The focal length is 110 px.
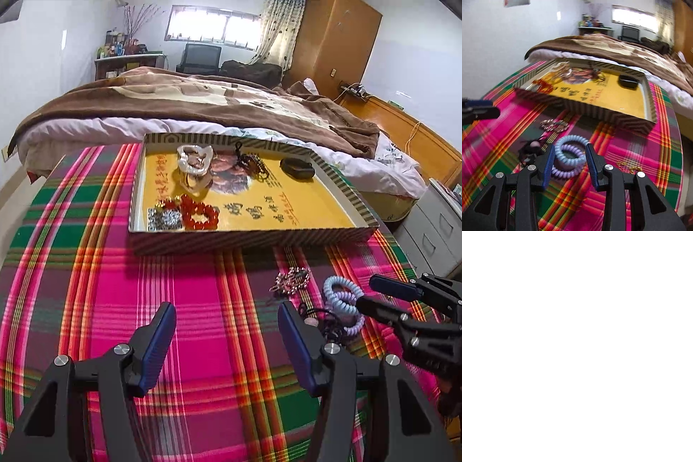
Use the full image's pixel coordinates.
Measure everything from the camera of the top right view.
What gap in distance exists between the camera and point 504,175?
0.058m

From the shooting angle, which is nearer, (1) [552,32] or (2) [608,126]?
(2) [608,126]

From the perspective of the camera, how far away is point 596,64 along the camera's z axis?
0.345 meters

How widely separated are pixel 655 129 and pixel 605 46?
37.21 inches

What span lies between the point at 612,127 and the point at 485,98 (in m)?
0.387

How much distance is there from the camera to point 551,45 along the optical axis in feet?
2.411

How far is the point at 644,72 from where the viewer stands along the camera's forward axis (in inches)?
19.39

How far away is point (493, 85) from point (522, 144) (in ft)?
4.455

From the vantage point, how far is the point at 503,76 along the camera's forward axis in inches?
44.02

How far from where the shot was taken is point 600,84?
0.279 metres

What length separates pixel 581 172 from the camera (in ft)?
0.438

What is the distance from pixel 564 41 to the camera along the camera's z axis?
793 mm

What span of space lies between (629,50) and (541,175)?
1.234 meters

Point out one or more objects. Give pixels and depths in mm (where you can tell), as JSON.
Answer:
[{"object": "metal chain bracelet", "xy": [554, 125]}, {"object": "yellow-bottomed box lid", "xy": [605, 112], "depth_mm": 176}, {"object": "gold chain", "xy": [631, 168]}]

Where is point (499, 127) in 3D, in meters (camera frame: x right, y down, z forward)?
(-0.164, 0.024, 0.186)

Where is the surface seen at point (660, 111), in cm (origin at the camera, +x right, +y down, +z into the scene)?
(20.9, -1.1, 21.6)

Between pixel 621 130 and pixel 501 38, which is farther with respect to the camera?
pixel 501 38

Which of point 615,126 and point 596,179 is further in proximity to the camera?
point 615,126
